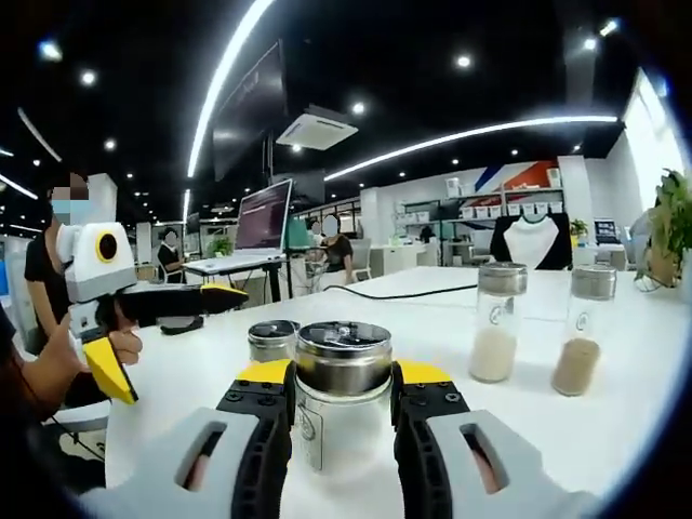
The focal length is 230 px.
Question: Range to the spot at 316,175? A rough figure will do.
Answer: 2.1 m.

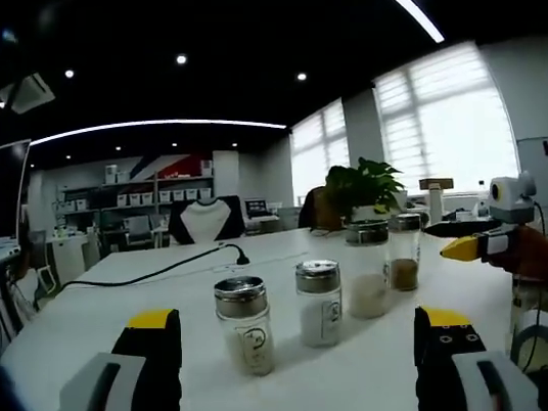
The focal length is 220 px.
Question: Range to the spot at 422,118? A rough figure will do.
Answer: 2.0 m.

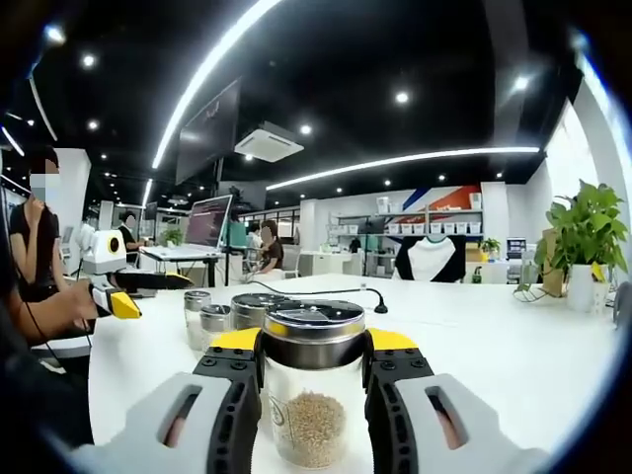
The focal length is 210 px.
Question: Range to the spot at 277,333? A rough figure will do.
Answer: 0.1 m.

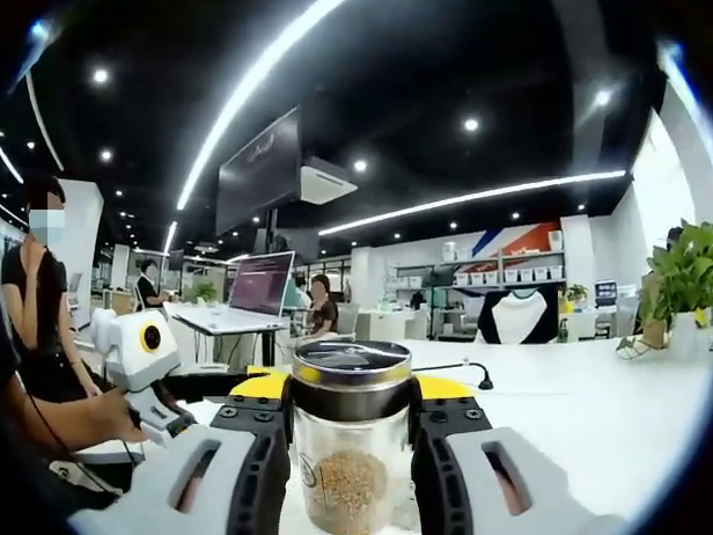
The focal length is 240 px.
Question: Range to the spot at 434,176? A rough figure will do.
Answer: 3.6 m.

